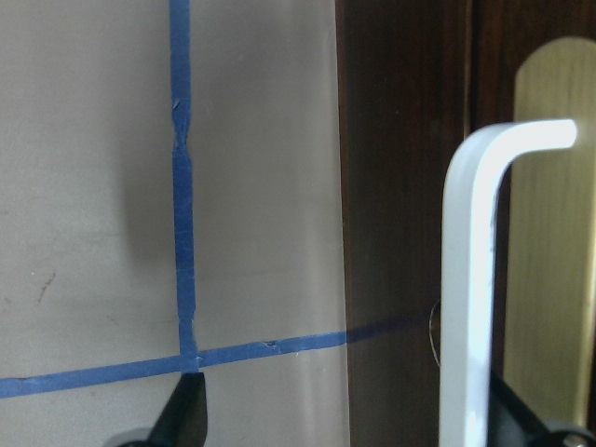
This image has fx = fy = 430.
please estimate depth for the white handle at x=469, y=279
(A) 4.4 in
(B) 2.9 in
(A)
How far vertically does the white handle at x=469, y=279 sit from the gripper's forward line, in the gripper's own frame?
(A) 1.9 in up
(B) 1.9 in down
(A)
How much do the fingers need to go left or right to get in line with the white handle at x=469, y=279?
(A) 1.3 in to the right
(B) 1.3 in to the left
(A)
